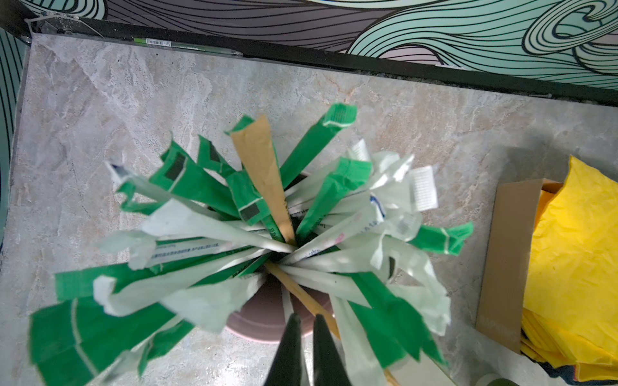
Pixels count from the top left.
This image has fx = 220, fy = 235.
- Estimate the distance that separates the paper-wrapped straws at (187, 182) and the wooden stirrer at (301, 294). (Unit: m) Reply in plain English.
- distance from the paper-wrapped straws at (187, 182) to the wooden stirrer at (301, 294) is roughly 0.082m
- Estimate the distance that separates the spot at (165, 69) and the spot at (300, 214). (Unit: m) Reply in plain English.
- distance from the spot at (165, 69) to the spot at (300, 214) is roughly 0.290m
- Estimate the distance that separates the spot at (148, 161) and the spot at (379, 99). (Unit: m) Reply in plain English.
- distance from the spot at (148, 161) to the spot at (379, 99) is roughly 0.326m
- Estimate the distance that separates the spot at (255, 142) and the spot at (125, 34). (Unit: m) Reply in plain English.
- distance from the spot at (255, 142) to the spot at (125, 34) is roughly 0.373m
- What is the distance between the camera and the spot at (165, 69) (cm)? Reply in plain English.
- The spot at (165, 69) is at a depth of 28.8cm.
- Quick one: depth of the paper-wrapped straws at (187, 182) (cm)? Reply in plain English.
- From the viewpoint of this photo, the paper-wrapped straws at (187, 182) is 8.6cm away.
